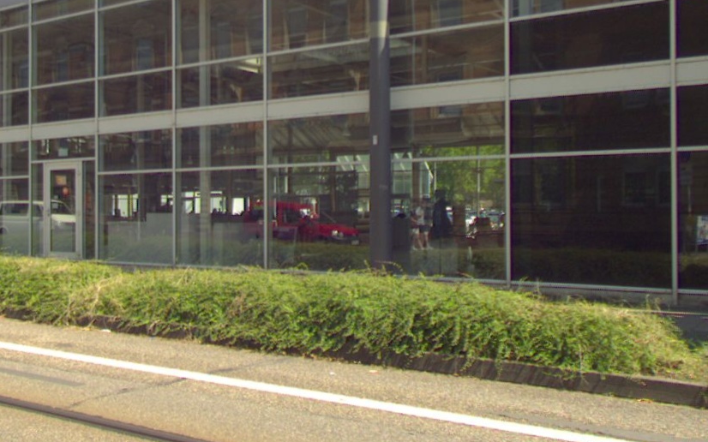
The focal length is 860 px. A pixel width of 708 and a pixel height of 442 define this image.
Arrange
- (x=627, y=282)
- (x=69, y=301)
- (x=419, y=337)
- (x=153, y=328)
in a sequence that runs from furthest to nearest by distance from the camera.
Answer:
(x=627, y=282)
(x=69, y=301)
(x=153, y=328)
(x=419, y=337)

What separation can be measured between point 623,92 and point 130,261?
10.4m

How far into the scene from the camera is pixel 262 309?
954cm

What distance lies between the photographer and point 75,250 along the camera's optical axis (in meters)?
17.7

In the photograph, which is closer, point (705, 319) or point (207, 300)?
point (207, 300)

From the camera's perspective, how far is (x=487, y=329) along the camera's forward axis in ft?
27.4

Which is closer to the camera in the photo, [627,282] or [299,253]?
[627,282]

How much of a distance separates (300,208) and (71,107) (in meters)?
10.3

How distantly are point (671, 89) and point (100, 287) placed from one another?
8.08 m

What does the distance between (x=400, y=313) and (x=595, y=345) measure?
178 centimetres

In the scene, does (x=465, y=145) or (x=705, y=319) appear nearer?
(x=705, y=319)

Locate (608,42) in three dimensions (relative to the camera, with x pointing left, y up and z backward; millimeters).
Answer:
(-6938, 4901, -25918)

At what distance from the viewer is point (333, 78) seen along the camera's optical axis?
30.9 m

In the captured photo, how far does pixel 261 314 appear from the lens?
9466 millimetres

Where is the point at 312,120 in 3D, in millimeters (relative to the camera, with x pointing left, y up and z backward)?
(749, 1701, -14960)

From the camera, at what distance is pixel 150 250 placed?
706 inches

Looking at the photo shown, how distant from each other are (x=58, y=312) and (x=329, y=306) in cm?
400

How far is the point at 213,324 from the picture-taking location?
9716mm

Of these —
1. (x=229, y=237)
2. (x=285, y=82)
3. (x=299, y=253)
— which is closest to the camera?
(x=229, y=237)

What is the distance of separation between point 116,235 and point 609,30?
51.3ft

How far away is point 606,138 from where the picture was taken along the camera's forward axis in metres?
39.0

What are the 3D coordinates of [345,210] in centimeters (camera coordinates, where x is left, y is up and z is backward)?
(39, 40, -3371)

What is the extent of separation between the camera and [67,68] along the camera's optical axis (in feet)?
93.5
